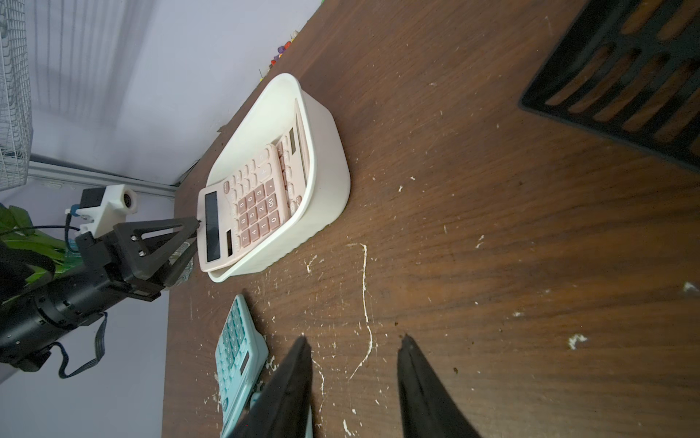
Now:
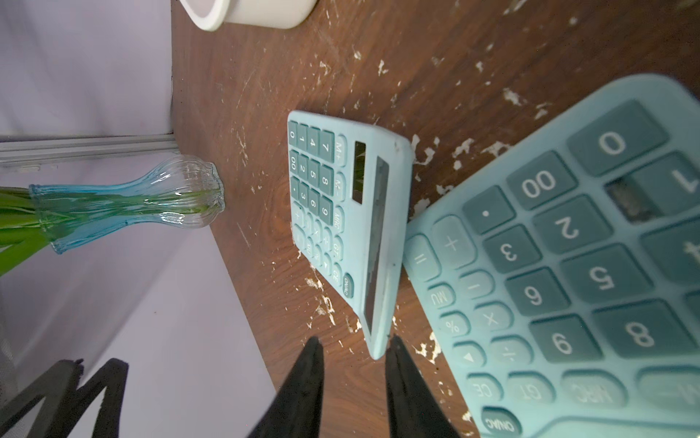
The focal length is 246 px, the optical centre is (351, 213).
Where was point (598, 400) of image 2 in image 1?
out of view
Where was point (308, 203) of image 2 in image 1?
[226, 345]
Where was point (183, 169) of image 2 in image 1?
hidden
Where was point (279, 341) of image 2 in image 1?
[181, 397]
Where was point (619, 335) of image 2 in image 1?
out of view
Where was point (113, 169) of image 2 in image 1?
hidden
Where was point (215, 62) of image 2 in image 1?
hidden
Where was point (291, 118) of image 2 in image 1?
[236, 298]
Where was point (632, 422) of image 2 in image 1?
out of view
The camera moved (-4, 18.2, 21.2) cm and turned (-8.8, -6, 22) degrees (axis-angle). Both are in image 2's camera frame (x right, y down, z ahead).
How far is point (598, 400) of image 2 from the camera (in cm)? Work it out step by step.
Match in image 1: out of view, so can't triangulate
Depth ≈ 8.4 cm
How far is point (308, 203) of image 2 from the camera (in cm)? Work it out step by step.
Match in image 1: (226, 345)
Lens distortion: small, but non-square pixels can throw off triangulation
Depth ≈ 19.7 cm
